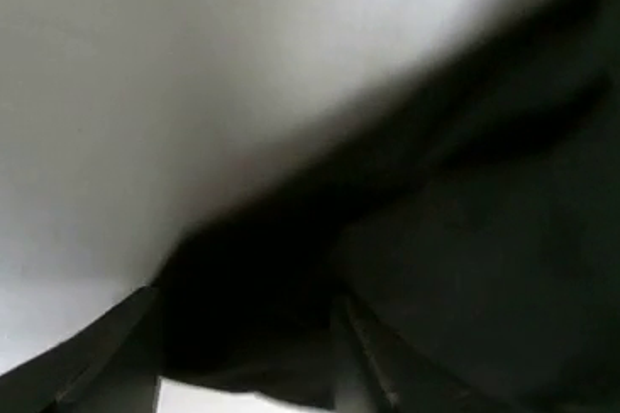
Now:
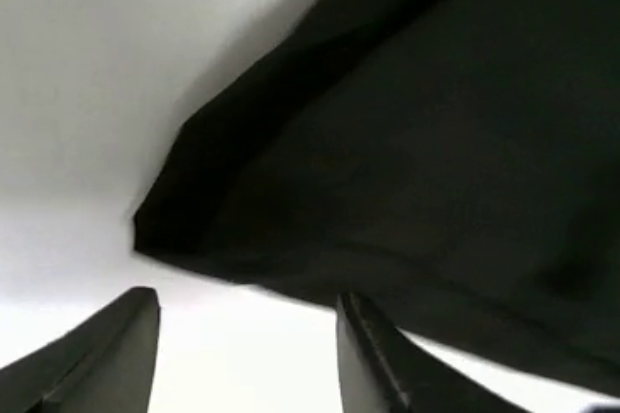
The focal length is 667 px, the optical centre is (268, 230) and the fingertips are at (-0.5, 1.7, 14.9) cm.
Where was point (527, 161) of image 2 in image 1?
[541, 304]
